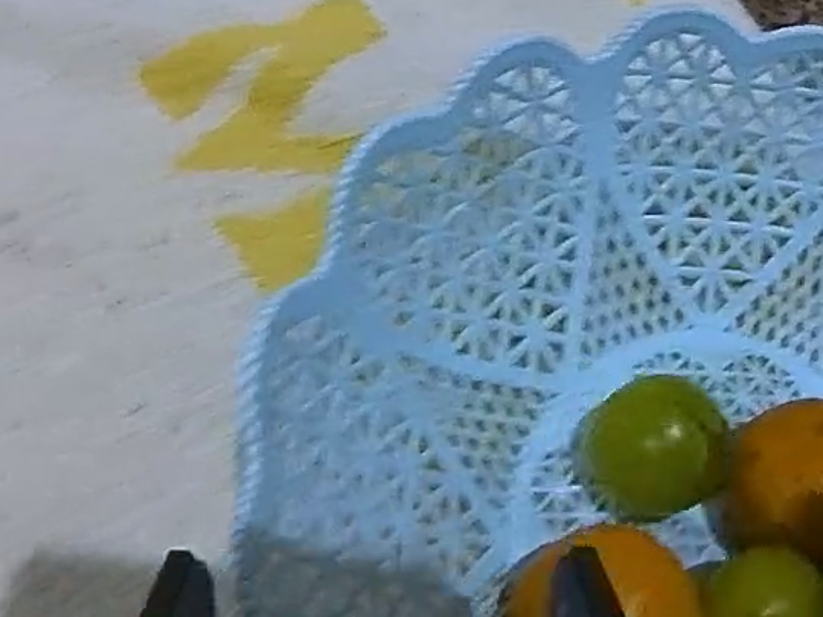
(1) Hey, can you tell me if the green lime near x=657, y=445 is narrower than 0.017 m?
Solution: no
(2) in the photo, does the blue lattice basket near x=715, y=204 have to go down or up to get to the green lime?
Solution: down
